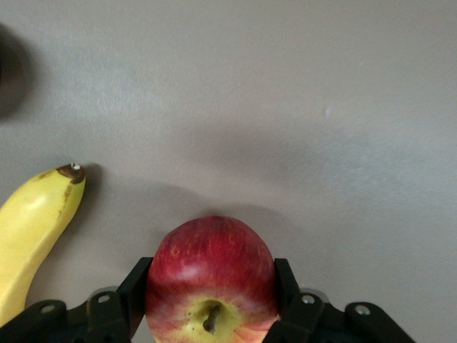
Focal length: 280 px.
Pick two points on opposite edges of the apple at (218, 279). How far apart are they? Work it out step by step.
Real size ≈ 6.1 cm
Edge pixels: (148, 279), (275, 279)
Apparent size = 275 - 148 = 127 px
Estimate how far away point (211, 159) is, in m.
0.196
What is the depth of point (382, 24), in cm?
18.7
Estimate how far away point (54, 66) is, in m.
0.179
